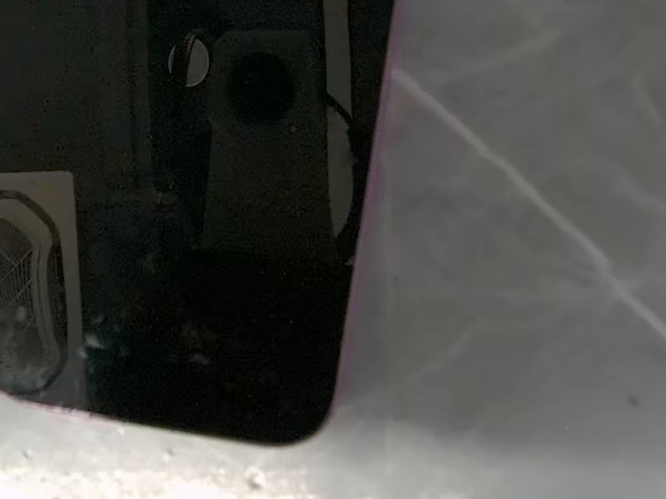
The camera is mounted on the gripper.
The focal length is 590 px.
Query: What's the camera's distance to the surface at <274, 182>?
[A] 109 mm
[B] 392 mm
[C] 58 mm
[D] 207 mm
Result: A
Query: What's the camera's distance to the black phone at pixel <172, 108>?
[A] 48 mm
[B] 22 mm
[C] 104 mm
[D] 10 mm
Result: C
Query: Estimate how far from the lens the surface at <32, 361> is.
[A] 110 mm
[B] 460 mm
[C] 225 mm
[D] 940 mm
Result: A
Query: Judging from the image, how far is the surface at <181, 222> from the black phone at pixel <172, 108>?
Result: 20 mm.
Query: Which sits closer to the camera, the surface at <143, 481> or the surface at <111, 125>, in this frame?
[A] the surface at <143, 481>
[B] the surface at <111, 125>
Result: B
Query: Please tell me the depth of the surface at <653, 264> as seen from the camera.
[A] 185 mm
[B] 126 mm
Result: B
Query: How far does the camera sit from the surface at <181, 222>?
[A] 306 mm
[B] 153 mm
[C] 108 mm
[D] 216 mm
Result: C
